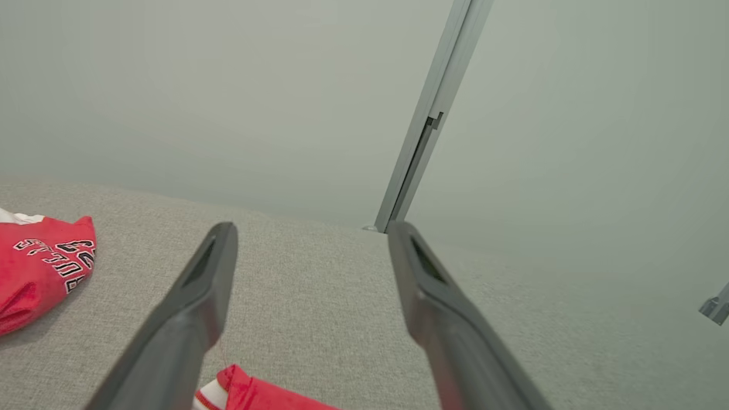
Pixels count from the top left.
Q1. depth from camera for the spot at (468,54)
A: 71 cm
B: 105 cm
A1. A

Q2. How far is the spot at (446,193) from where the picture was taken?
A: 41 cm
B: 84 cm
A2. B

Q3. depth from camera for the spot at (610,246)
A: 248 cm
B: 99 cm
C: 156 cm
D: 394 cm
A3. B

Q4. Distance from camera to the spot at (237,161): does it exceed 40 cm?
A: Yes
B: No
A4. A

